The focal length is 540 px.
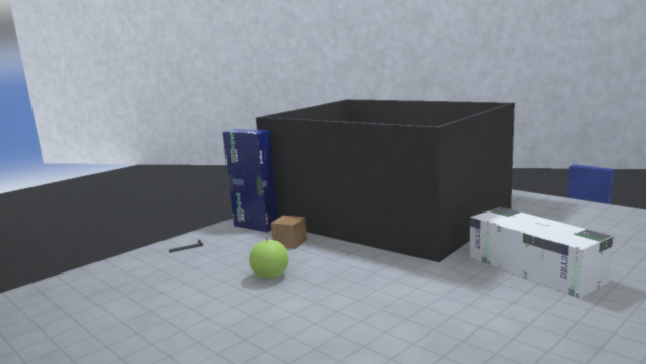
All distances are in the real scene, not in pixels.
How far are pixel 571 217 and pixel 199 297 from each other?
28.07 inches

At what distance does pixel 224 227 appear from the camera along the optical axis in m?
1.12

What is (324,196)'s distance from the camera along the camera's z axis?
1.01m

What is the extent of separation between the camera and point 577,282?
28.80 inches

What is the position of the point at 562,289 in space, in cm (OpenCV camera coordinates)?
(33.2, 14.9, 75.3)

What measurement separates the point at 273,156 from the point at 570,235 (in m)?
0.55

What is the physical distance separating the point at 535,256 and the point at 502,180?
0.29 metres

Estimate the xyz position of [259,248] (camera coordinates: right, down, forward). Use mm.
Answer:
(-99, 103, 840)

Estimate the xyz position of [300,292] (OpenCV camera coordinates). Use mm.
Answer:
(-34, 164, 804)

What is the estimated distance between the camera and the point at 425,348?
0.64 m

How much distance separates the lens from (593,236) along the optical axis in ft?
2.49

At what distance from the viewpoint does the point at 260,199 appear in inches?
41.69

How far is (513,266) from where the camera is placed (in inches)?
32.17

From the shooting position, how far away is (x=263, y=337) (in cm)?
68.6

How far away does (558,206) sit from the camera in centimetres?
111.2

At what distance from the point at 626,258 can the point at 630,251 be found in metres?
0.03

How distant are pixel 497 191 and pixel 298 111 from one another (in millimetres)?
436
